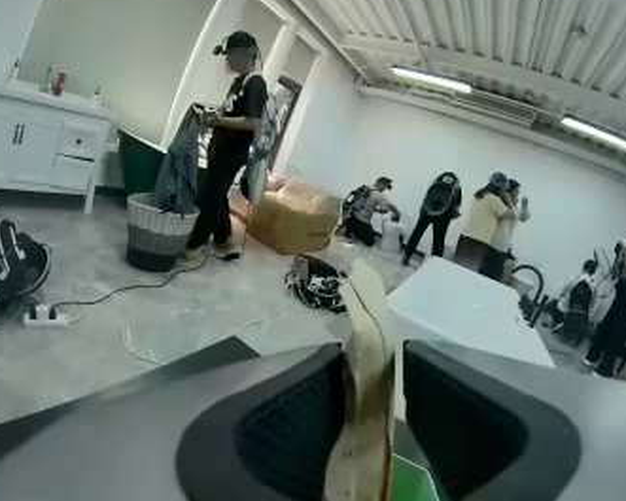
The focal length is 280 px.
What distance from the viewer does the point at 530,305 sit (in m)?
1.363

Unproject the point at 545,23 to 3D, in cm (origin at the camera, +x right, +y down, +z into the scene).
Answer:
(196.1, -195.8, 147.7)

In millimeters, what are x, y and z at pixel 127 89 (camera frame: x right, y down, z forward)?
(-1785, -1399, 2252)

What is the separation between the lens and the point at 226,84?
304.6 cm

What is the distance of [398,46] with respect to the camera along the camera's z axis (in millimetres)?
3099

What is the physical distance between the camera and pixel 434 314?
3.607ft

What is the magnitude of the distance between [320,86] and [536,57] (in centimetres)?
318.9

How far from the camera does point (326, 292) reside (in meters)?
2.078

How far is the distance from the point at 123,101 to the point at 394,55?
336.4cm

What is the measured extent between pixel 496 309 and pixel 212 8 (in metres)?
3.719

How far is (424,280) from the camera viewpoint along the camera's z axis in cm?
151.4

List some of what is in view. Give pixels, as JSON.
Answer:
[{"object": "toothbrush", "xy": [367, 401]}]

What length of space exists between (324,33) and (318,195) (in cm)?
242.5

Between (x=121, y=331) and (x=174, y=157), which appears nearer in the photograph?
(x=121, y=331)

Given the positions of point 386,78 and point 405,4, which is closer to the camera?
point 405,4

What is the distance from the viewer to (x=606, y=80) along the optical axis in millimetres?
1634

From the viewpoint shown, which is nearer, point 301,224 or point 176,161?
point 176,161

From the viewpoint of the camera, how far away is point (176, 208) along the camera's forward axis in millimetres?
1655
